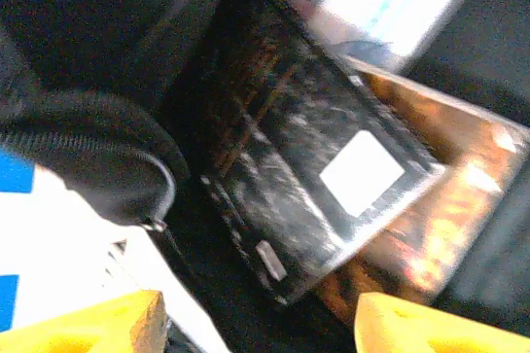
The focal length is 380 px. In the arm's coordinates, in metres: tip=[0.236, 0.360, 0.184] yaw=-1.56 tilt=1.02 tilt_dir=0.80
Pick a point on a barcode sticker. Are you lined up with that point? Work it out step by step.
Barcode sticker: at (362, 172)
Going straight down, the gripper lands at: (496, 274)
Offset right in the image ≈ -0.045 m
Offset up in the image ≈ 0.054 m
Image right, in the arm's axes = (cos(yaw), sin(yaw)) = (cos(-1.56), sin(-1.56)) = (0.011, -1.000)
Image up, in the arm's axes = (-sin(yaw), cos(yaw)) = (1.000, 0.011)
Move = offset right · image right + offset up · image up = -0.045 · (0.011, -1.000) + 0.054 · (1.000, 0.011) = (0.054, 0.046) m
Goal = tip + move = (0.236, 0.360) + (0.054, 0.046) = (0.290, 0.406) m
Length of the move = √(0.054² + 0.046²) = 0.071 m
Lined up (within 0.02 m)? 0.071 ≥ 0.02, so no
